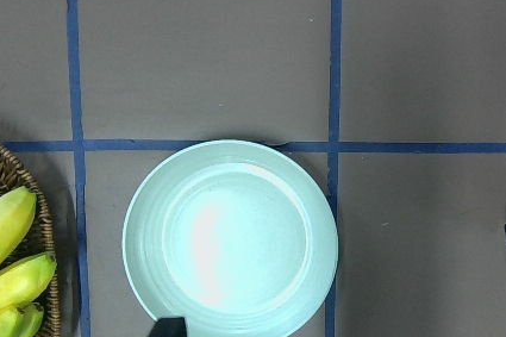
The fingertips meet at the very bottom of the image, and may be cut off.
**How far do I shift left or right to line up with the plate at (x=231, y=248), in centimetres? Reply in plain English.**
Probably 9.8 cm left.

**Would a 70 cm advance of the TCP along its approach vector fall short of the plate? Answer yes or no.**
No

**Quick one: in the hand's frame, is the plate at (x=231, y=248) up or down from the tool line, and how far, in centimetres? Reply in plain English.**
Move the gripper 8.9 cm down.

